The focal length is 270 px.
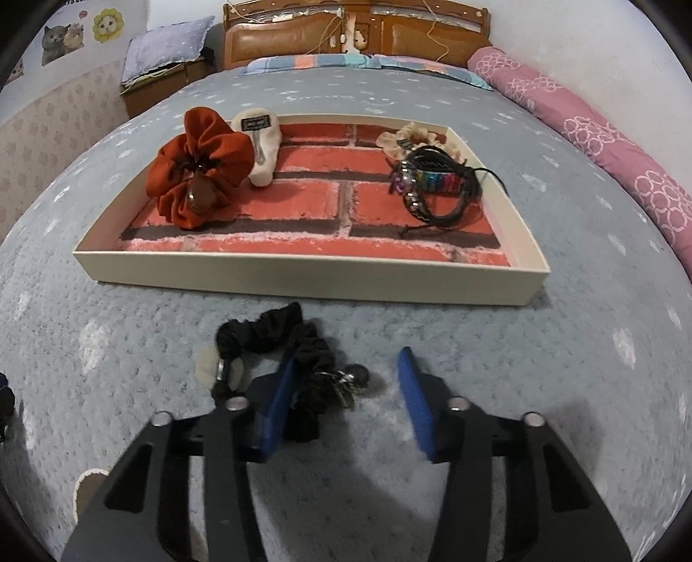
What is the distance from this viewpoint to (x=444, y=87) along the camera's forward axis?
74.2cm

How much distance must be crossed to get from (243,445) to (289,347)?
55 millimetres

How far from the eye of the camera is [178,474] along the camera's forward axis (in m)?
0.05

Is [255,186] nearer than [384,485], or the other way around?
[384,485]

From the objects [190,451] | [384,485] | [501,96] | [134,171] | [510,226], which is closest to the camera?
[190,451]

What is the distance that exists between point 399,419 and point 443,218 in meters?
0.14

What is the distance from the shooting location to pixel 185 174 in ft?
0.56

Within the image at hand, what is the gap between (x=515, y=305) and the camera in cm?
14.5

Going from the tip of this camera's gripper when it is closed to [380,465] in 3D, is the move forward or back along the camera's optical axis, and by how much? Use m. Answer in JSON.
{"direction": "back", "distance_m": 0.034}

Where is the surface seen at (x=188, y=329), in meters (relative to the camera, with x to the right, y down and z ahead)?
(-0.090, 0.026, 0.131)

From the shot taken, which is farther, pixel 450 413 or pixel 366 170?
pixel 366 170

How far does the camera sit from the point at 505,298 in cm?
13.9

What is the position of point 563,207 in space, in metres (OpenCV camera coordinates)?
(0.262, -0.093, 0.233)

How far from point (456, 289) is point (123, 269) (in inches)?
8.17

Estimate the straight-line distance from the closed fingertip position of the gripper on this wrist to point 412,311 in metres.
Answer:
0.04

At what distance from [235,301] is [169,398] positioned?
0.07m

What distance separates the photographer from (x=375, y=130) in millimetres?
278

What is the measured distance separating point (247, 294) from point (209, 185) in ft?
0.32

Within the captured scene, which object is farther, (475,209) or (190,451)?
(475,209)

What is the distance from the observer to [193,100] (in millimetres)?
595

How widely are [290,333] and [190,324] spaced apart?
0.07m

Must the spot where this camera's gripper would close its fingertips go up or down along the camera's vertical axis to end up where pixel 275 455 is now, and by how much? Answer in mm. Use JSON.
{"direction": "down", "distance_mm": 38}

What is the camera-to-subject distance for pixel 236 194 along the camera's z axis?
20.9 cm

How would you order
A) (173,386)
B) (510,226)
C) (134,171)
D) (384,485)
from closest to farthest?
1. (384,485)
2. (173,386)
3. (510,226)
4. (134,171)

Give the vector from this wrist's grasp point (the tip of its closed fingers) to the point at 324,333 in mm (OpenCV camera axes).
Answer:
(-13, -11, 7)

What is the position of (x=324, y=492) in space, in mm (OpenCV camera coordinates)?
(-10, 87, 87)

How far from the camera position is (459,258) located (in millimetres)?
170
